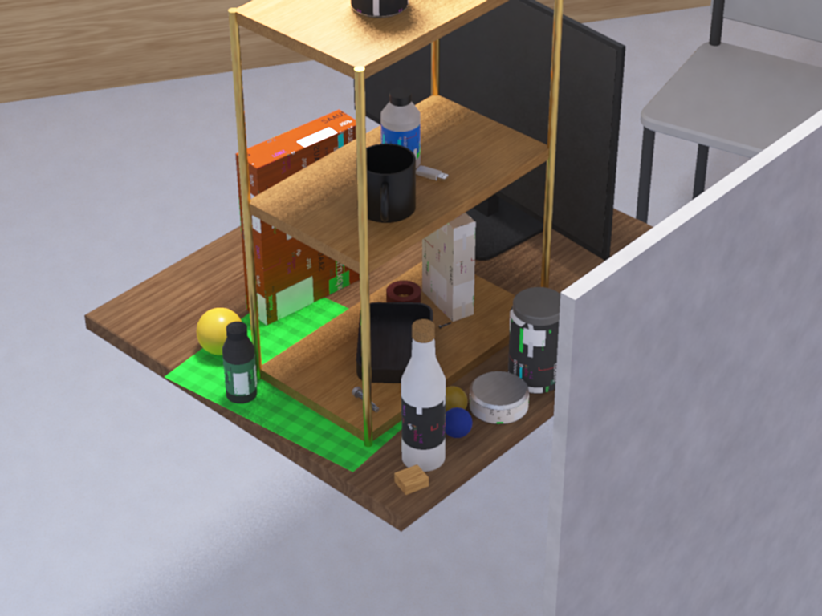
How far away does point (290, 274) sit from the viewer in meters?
2.779

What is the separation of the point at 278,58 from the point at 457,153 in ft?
8.917

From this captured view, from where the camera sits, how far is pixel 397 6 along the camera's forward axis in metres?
2.313

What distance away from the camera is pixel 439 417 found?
2.488 metres

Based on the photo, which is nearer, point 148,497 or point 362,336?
point 362,336

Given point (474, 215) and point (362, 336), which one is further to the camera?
point (474, 215)

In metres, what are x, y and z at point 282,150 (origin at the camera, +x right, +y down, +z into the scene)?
(-0.186, -0.229, 2.664)

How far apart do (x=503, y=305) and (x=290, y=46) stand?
67.7 centimetres

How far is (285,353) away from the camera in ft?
8.913

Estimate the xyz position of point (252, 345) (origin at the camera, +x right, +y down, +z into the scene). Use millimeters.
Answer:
(-226, 53, 2617)

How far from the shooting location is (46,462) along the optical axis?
3.907 meters

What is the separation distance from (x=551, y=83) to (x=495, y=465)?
1489 millimetres

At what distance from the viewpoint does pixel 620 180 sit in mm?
4772

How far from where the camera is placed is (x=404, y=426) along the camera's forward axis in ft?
8.215

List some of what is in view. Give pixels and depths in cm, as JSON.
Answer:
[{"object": "block", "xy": [411, 480], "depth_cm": 249.9}, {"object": "mug", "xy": [390, 183], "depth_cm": 243.2}]

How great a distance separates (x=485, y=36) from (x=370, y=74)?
608mm

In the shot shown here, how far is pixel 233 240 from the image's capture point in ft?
9.781

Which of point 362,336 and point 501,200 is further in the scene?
point 501,200
